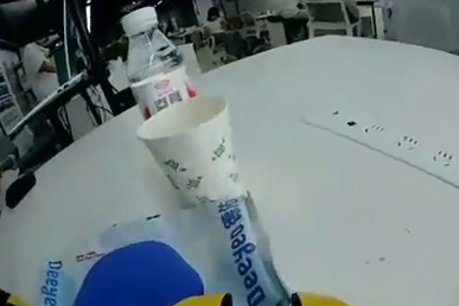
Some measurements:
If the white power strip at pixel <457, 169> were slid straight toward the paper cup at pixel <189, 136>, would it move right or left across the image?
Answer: left
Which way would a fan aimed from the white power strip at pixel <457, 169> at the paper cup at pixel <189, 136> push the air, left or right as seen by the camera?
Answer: left
